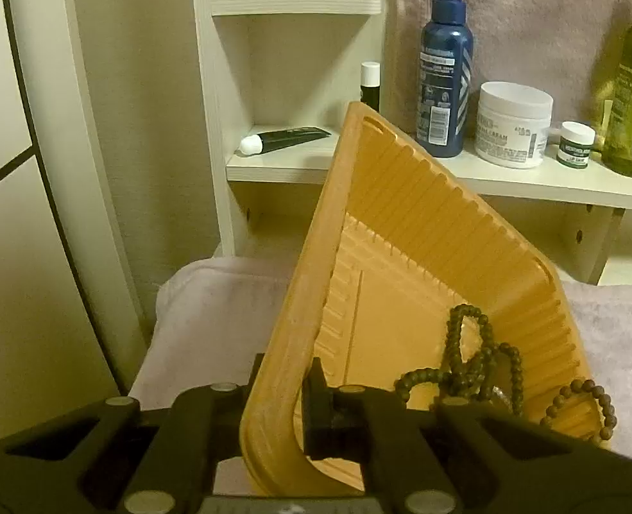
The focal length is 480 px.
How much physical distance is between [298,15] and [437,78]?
0.448 ft

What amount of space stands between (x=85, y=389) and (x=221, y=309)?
297mm

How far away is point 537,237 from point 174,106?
0.390 meters

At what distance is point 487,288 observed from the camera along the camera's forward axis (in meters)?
0.363

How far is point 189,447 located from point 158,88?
426 mm

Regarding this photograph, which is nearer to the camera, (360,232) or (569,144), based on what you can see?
(360,232)

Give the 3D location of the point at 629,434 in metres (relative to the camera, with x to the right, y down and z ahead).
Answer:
(0.217, 0.121, 0.262)

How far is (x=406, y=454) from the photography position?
7.4 cm

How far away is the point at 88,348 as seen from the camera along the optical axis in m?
0.547

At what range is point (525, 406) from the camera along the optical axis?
0.959 ft

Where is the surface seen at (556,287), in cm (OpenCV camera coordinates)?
(18.5, 2.3, 33.5)

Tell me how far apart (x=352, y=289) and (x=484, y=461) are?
20.8cm

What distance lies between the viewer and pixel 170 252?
542mm

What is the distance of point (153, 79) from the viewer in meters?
0.423

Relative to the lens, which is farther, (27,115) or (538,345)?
(27,115)

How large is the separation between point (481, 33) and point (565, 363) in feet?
0.885

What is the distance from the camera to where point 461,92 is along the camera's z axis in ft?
1.140

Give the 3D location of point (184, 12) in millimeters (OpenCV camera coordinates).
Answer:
(-117, -222, 383)

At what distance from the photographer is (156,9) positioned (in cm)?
38.1

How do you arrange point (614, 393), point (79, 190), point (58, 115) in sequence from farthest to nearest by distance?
point (79, 190), point (58, 115), point (614, 393)

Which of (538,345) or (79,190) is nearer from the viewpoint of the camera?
(538,345)

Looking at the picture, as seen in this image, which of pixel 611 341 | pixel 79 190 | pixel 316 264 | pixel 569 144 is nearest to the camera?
pixel 316 264

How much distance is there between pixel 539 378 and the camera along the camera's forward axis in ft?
0.977
